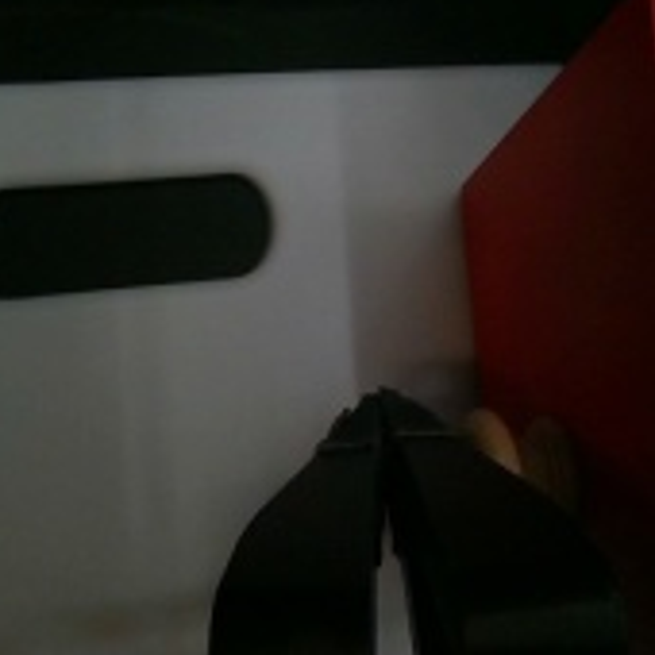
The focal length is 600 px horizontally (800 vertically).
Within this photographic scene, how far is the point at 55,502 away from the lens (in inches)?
7.44

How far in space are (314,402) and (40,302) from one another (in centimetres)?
9.1

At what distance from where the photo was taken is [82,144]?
203mm

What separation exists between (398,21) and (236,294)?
97 millimetres

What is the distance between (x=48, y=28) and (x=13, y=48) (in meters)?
0.01

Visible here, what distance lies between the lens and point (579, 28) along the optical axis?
9.20 inches

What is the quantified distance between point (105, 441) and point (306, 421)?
0.06 metres

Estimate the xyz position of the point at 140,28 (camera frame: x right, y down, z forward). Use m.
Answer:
(-0.064, -0.077, 0.211)

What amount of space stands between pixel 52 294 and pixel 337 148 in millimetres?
102

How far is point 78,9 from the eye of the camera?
0.21 m

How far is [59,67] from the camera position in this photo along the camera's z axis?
208mm

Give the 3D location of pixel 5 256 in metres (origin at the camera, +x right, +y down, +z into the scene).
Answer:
(-0.103, -0.017, 0.196)

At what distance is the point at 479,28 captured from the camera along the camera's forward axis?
0.23 metres

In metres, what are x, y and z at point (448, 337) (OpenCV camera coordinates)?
(0.043, 0.003, 0.213)

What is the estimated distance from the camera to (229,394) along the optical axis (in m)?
0.20

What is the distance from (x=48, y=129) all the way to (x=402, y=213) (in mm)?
121

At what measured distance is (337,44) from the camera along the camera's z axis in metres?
0.22

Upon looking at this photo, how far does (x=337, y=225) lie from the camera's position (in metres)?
0.21
